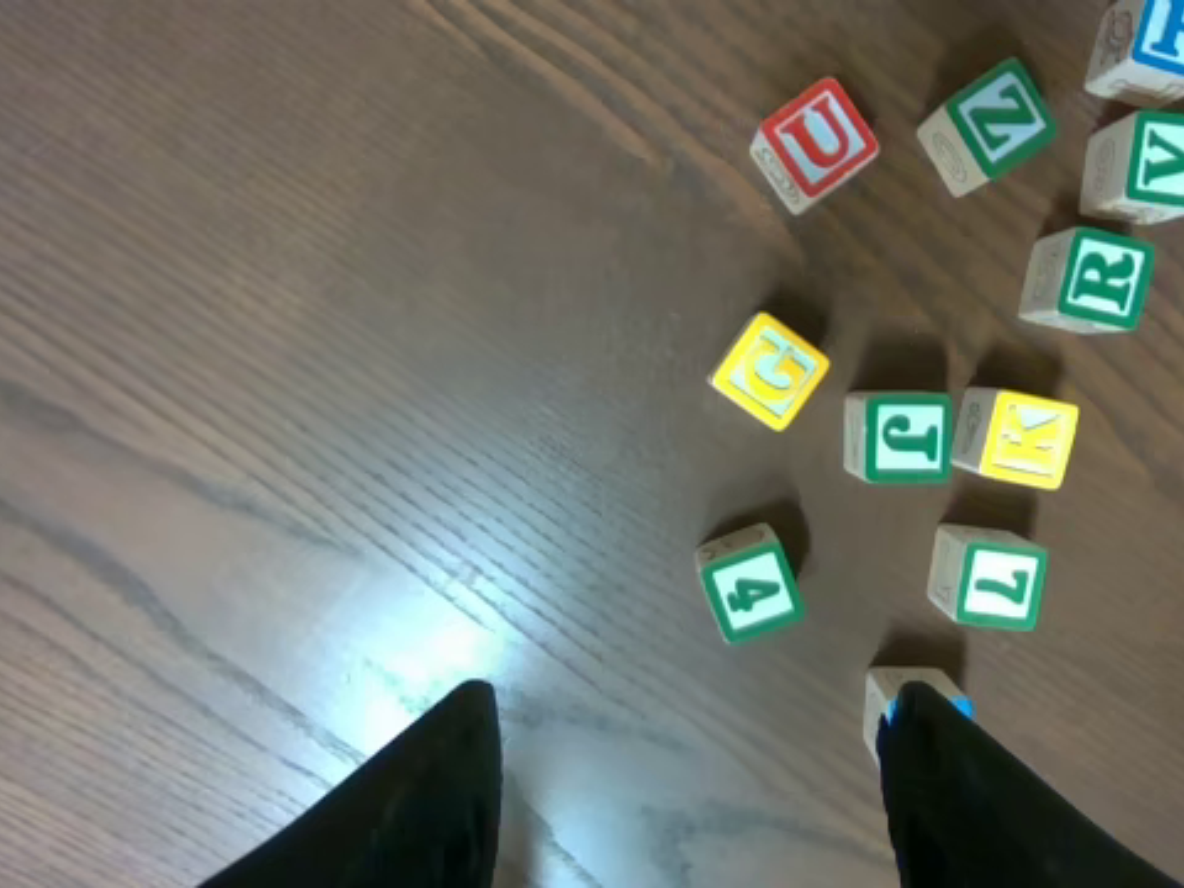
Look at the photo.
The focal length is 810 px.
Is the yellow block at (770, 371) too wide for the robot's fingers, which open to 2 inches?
no

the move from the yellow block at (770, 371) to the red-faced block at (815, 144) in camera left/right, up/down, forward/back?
0.5 inches to the right, 2.9 inches up and 0.3 inches back

